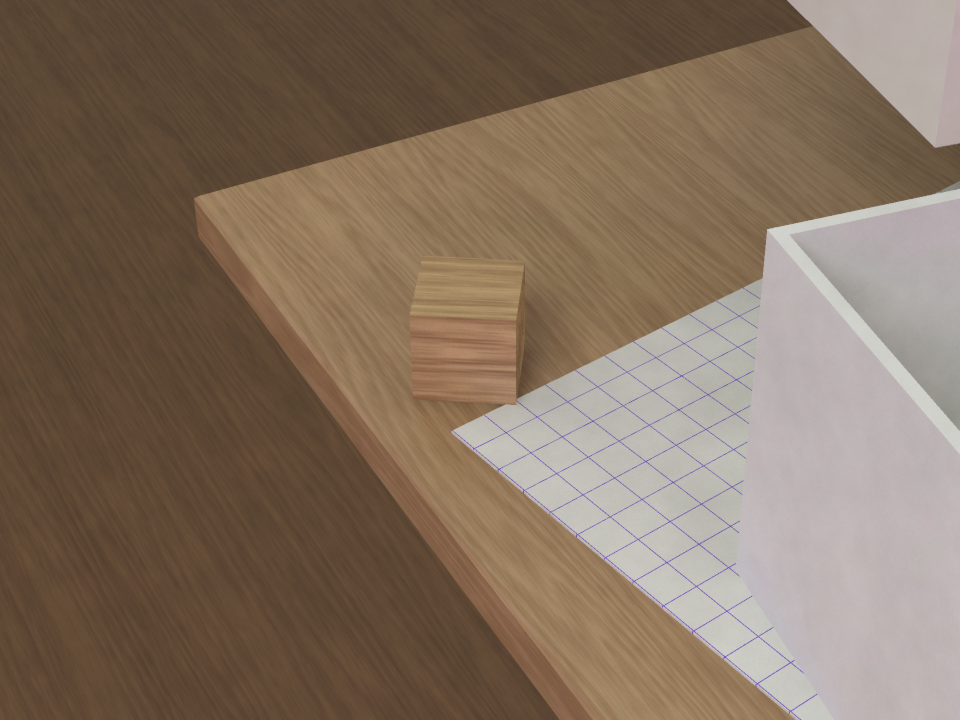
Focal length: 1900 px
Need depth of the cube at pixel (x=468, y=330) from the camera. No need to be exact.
0.9 m
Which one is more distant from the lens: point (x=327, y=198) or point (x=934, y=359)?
Point (x=327, y=198)
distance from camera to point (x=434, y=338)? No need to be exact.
0.9 m
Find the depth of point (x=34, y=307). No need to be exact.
2.1 m
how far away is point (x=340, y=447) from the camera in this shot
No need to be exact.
1.9 m
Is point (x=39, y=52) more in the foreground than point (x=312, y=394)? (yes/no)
No
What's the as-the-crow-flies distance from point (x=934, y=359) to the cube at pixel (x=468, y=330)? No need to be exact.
0.2 m
